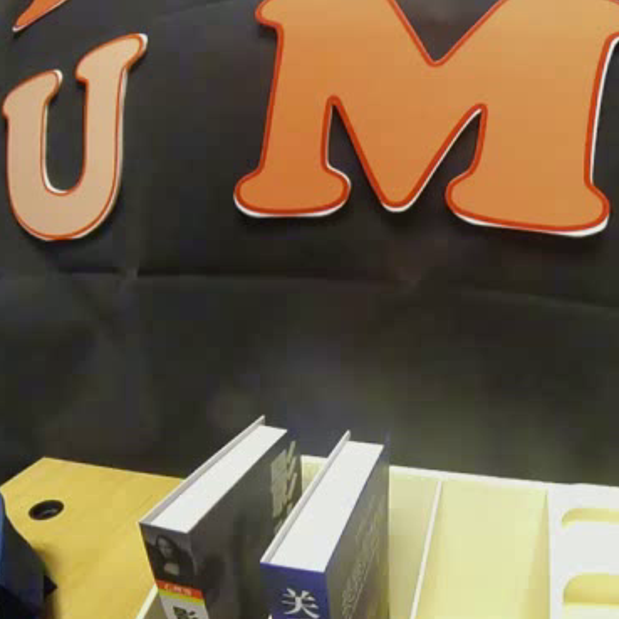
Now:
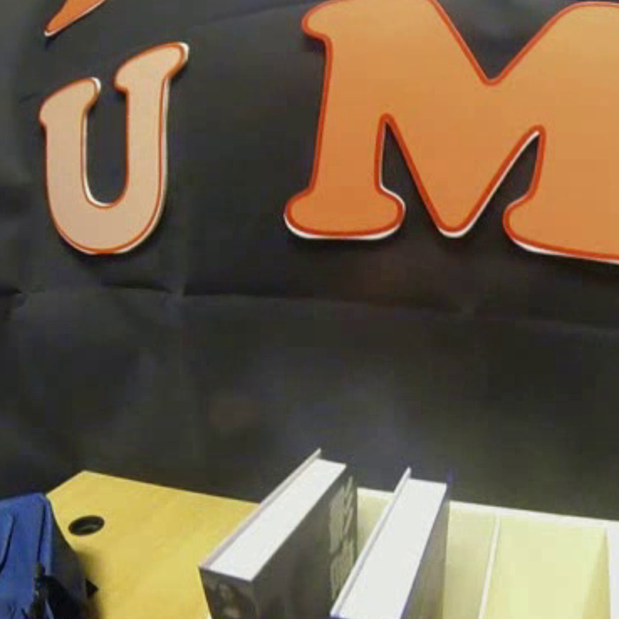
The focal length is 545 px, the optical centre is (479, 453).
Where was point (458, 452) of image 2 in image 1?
[402, 421]
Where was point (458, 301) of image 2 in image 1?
[403, 274]
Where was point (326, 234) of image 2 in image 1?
[274, 212]
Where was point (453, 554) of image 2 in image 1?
[395, 519]
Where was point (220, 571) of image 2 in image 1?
[160, 525]
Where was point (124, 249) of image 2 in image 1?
[80, 234]
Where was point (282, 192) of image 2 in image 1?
[232, 173]
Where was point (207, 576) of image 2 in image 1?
[147, 532]
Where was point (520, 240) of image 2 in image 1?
[463, 214]
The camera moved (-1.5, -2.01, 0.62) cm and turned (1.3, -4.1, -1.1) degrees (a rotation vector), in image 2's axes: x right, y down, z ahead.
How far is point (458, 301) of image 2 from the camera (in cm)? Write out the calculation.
Match in image 1: (403, 274)
Lens distortion: too large to triangulate
Depth by eye ≈ 48.7 cm
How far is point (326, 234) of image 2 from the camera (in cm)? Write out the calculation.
Match in image 1: (274, 212)
Lens distortion: too large to triangulate
Depth by eye ≈ 45.6 cm
